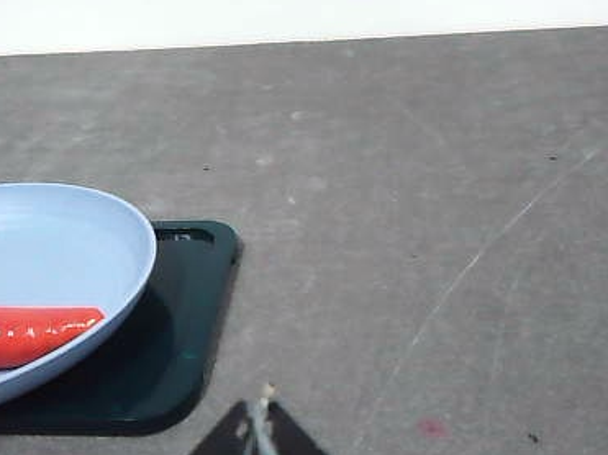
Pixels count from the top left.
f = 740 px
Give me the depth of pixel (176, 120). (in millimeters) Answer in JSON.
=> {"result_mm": 592}
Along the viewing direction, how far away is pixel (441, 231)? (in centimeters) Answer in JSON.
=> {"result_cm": 41.9}
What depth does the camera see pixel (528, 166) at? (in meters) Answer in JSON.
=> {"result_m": 0.484}
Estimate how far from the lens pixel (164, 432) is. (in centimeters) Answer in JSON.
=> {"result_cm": 29.1}
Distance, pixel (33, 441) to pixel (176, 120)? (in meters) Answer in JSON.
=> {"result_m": 0.348}
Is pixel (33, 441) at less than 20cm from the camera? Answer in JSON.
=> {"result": false}
